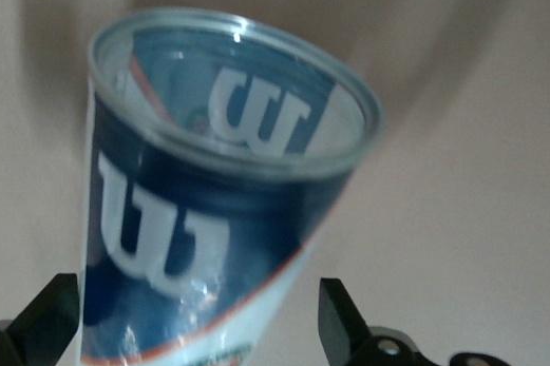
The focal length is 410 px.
Input: what correction lines the end effector up with the blue can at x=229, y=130? horizontal and vertical
Output: Right 1.2 cm; up 6.9 cm.
